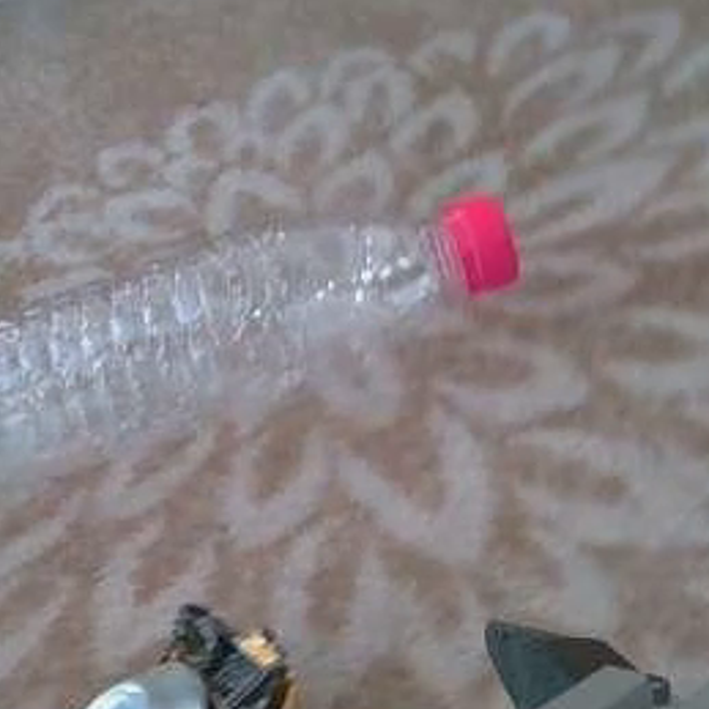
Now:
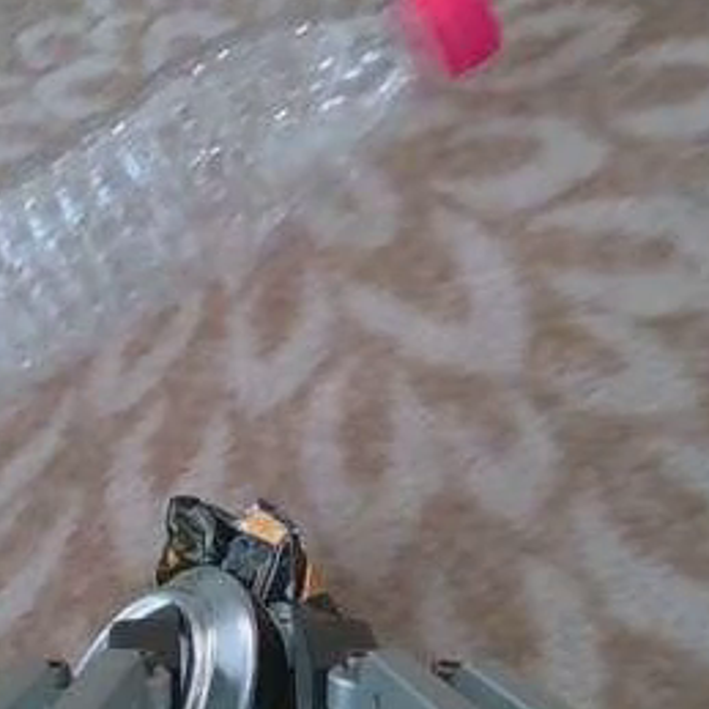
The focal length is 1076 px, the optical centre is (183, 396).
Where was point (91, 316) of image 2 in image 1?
[116, 429]
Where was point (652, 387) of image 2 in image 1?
[582, 606]
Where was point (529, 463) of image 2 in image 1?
[466, 648]
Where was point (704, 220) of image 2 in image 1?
[656, 471]
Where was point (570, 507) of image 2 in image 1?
[493, 694]
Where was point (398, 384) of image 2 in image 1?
[368, 551]
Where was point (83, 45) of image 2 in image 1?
[157, 176]
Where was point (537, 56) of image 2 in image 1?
[548, 291]
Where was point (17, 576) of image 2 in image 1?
[0, 645]
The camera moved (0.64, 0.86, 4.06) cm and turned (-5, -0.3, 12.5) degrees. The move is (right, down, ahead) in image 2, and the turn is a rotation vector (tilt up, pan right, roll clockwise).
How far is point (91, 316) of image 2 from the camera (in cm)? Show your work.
In image 1: (116, 429)
Lens distortion: small
Corrected for the turn = (116, 429) rotated by (5, 0.3, -12.5) degrees = (120, 349)
Shift in y = 349 - 316 = 33 px
Pixels from centre = 349 - 396 = -47 px
Depth = (focal length * move down - pixels from centre * move ahead) / shift = (1076 * 0.86 - (-47) * 4.06) / 33 = (925.36 - (-190.82)) / 33 = 1116.18 / 33 = 33.8 cm
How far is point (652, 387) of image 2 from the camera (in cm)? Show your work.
In image 1: (582, 606)
Lens distortion: small
Corrected for the turn = (582, 606) rotated by (5, 0.3, -12.5) degrees = (610, 420)
Shift in x = 610 - 652 = -42 px
Pixels from centre = 610 - 183 = 427 px
Depth = (focal length * move right - pixels from centre * move ahead) / shift = (1076 * 0.64 - 427 * 4.06) / (-42) = (688.64 - 1733.62) / (-42) = -1044.98 / (-42) = 24.9 cm
